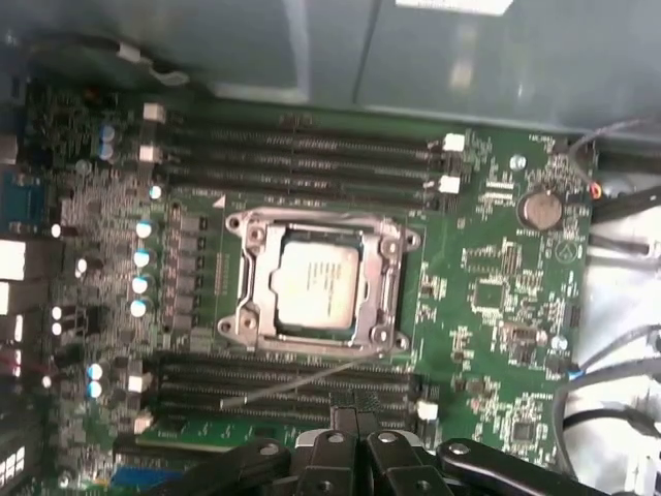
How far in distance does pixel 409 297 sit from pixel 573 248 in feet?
0.314

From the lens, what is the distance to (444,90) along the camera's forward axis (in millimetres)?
179

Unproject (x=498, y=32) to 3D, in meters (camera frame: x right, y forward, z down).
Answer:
(0.052, 0.126, -0.069)

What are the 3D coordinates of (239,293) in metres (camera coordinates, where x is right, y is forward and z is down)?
(-0.049, 0.219, 0.022)

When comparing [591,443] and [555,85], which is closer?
[555,85]

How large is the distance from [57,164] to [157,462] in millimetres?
174

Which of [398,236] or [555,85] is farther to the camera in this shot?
[398,236]

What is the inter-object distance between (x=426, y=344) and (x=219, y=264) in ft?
0.401

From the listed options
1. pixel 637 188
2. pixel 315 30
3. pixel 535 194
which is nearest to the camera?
pixel 315 30

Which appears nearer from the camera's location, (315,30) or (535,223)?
(315,30)

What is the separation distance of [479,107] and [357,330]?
12.8 cm

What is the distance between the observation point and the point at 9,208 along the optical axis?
0.209 m

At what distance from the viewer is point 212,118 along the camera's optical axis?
0.714 feet

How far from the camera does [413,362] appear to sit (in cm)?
22.8

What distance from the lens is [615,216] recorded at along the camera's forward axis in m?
0.234

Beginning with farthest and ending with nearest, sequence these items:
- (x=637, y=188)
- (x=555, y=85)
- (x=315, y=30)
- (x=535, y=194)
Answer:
1. (x=637, y=188)
2. (x=535, y=194)
3. (x=555, y=85)
4. (x=315, y=30)

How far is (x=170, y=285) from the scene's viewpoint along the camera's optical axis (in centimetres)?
22.2

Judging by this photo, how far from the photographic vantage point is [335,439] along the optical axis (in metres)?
0.112

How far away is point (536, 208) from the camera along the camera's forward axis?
0.713 ft

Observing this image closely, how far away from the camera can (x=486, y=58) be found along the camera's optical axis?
14.4 centimetres

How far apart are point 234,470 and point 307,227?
138 millimetres

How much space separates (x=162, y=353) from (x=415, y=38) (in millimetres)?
195

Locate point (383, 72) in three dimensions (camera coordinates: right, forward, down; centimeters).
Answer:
(2.2, 16.6, -7.4)
